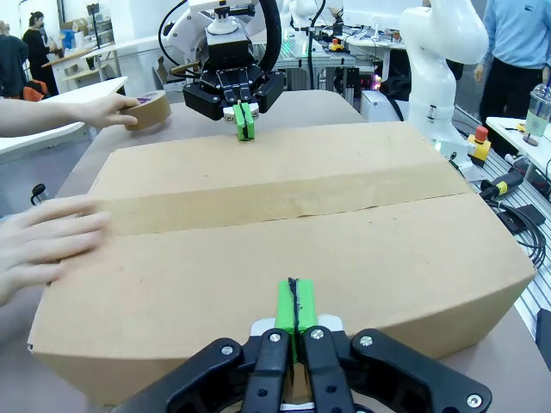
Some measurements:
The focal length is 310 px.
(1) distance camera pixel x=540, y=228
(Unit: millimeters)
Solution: 529 millimeters.
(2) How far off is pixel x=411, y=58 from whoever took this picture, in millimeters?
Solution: 611 millimeters, roughly.
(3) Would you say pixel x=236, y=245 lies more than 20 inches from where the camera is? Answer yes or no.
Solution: no
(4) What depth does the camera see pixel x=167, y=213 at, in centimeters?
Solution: Estimated at 23.3 centimeters.
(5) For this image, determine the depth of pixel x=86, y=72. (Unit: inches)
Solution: About 121.7 inches.
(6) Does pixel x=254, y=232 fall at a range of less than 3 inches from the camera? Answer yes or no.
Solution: no
